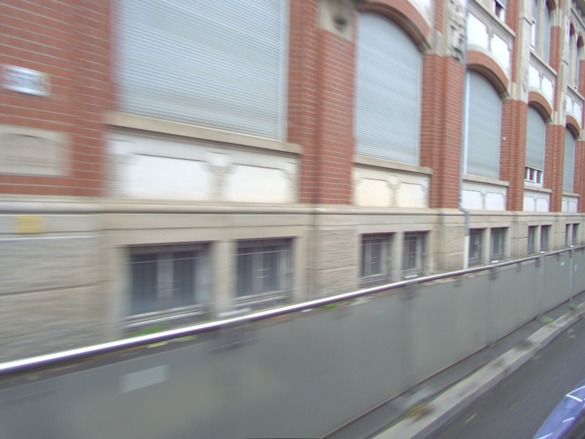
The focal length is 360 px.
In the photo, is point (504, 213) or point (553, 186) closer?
point (504, 213)

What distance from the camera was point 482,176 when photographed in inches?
368

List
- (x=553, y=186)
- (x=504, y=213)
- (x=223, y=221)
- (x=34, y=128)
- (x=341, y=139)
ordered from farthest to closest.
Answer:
(x=553, y=186) → (x=504, y=213) → (x=341, y=139) → (x=223, y=221) → (x=34, y=128)

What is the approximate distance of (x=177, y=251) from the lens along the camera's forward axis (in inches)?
166

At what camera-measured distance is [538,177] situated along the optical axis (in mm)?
13244

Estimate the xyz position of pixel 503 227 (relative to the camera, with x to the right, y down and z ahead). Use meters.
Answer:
(6.09, 0.21, 10.58)

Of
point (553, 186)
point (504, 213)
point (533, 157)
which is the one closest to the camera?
point (504, 213)

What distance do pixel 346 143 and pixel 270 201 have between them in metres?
1.60

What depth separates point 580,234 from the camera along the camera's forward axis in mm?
16479

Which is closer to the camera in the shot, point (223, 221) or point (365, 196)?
point (223, 221)

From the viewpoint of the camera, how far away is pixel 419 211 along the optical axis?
722cm

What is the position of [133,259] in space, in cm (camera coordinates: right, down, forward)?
(-167, 40, 379)

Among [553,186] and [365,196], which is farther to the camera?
[553,186]

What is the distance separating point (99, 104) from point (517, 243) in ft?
37.0

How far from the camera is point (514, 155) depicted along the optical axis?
10794 millimetres

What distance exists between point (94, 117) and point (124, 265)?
57.1 inches

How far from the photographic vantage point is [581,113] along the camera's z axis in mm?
16034

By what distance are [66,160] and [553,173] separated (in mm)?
15695

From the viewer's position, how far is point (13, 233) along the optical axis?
2872 millimetres

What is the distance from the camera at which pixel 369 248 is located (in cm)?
659

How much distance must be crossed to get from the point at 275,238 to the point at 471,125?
22.8 feet

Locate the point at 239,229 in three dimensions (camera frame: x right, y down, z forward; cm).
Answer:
(-66, 11, 447)

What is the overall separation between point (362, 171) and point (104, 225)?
4.22 m
